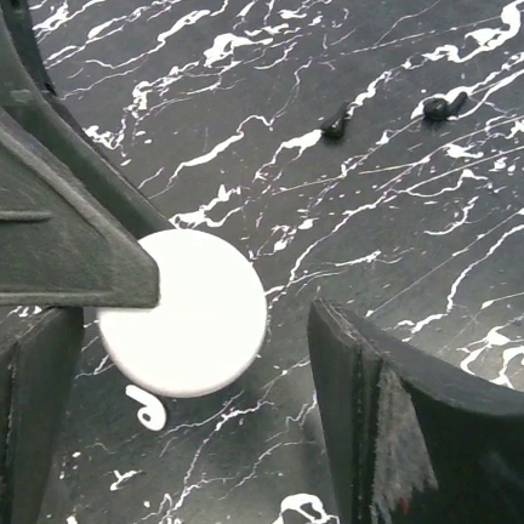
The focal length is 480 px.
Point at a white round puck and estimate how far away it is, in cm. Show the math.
Pixel: (184, 348)
Edges: (144, 387), (230, 245)
Apparent size = √((230 − 144)² + (387 − 245)²) = 166 px
Actual size ≈ 4.7 cm
Depth = focal length × actual size ÷ apparent size = 480 × 4.7 ÷ 166 = 13.6 cm
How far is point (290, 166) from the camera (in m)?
0.330
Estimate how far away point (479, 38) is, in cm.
34.7
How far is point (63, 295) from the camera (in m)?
0.126
